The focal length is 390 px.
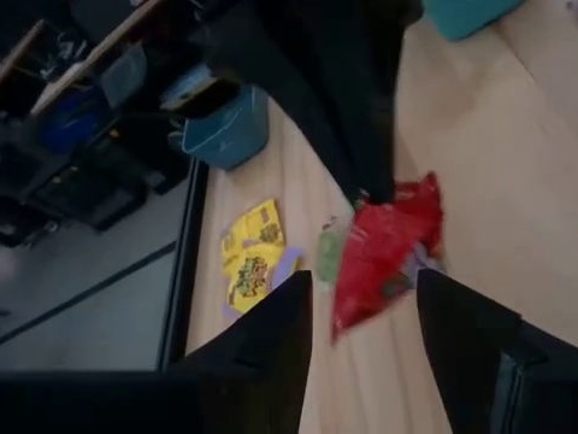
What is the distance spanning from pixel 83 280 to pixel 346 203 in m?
2.82

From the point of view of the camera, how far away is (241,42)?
0.13 m

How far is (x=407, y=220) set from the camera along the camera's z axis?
0.12m

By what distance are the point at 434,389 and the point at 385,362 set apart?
0.124 ft

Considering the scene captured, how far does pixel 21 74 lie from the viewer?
313.8 cm

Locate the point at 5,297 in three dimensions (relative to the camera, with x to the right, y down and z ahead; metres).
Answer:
(-2.408, 0.685, 3.527)

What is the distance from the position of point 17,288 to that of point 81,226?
0.83m

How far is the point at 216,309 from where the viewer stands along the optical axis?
40.6 cm

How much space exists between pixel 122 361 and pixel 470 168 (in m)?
2.09

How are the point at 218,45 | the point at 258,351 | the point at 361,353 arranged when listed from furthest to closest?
the point at 361,353 > the point at 218,45 > the point at 258,351

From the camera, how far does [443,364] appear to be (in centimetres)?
8.4

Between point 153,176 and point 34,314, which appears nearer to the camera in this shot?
point 153,176

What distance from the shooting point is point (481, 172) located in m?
0.29

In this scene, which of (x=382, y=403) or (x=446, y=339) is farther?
(x=382, y=403)

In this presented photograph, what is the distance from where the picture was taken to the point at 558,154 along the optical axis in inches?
10.01

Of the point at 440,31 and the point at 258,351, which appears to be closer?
the point at 258,351

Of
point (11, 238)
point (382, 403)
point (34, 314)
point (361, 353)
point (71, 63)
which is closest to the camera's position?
point (382, 403)

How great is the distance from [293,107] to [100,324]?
2498 mm

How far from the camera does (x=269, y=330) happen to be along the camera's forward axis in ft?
0.23

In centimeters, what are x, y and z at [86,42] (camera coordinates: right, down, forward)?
(-119.5, -103.2, 242.2)

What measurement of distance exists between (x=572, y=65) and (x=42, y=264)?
12.635ft

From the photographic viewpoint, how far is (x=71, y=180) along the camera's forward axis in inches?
101.87

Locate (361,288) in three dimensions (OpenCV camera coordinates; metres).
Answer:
(0.023, 0.023, 0.122)
